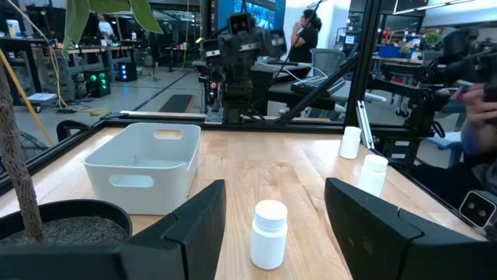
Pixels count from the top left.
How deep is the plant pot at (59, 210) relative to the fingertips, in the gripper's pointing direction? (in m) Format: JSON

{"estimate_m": 0.107}

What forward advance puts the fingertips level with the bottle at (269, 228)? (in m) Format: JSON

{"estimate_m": 0.132}

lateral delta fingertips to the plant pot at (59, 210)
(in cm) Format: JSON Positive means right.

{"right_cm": -19.6}

